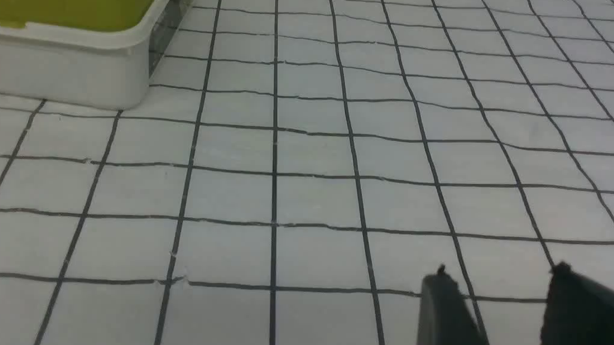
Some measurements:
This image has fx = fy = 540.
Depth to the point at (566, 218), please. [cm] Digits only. 35.9
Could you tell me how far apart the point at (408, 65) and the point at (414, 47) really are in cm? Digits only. 3.5
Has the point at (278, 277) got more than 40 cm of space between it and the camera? nope
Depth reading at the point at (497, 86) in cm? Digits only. 47.2
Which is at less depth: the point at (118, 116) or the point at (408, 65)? point at (118, 116)
